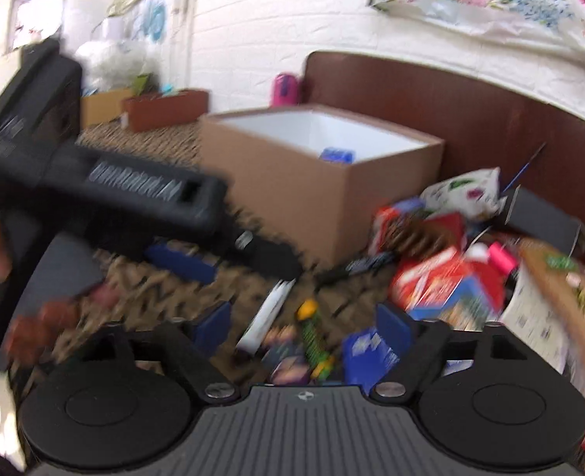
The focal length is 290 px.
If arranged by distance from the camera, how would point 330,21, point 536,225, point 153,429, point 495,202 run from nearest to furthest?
point 153,429 < point 536,225 < point 495,202 < point 330,21

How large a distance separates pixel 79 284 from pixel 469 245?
35.1 centimetres

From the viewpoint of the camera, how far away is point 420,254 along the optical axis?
28.3cm

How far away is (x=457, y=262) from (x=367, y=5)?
1.557ft

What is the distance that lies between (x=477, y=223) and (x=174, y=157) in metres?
0.595

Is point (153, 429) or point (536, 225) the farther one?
point (536, 225)

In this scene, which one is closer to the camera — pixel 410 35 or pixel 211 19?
pixel 410 35

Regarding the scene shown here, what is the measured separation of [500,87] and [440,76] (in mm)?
104

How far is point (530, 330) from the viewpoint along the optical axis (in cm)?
16.1

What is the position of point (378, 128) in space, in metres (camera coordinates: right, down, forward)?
(0.153, -0.196, 0.483)

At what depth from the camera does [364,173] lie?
0.272 m

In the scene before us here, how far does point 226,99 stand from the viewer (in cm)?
84.7

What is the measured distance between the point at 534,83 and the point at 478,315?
1.288ft

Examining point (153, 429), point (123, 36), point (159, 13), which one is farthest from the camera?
point (123, 36)

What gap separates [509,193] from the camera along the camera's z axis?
26.4cm

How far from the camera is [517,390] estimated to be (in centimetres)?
4.5

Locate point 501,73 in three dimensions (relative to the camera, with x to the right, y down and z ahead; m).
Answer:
(0.322, -0.257, 0.313)

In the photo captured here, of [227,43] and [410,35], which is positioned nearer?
[410,35]

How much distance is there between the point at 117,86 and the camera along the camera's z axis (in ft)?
3.590

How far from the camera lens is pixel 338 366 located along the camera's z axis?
0.215 metres

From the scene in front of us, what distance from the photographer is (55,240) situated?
104mm

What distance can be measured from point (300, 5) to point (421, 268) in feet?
2.137

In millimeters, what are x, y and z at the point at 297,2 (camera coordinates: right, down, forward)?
(6, -557, 530)
